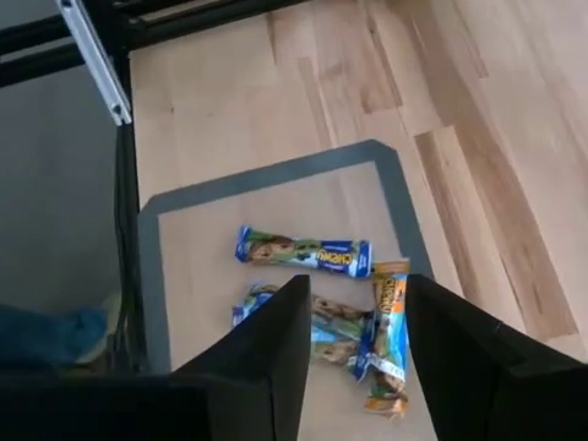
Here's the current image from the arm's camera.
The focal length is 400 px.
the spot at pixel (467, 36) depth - 44.4 centimeters
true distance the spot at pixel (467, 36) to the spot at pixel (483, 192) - 19.4 centimeters
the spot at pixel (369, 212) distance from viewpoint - 40.4 centimeters
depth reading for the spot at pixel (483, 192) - 38.7 centimeters
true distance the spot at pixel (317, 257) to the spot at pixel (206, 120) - 22.1 centimeters
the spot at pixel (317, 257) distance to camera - 37.8 centimeters
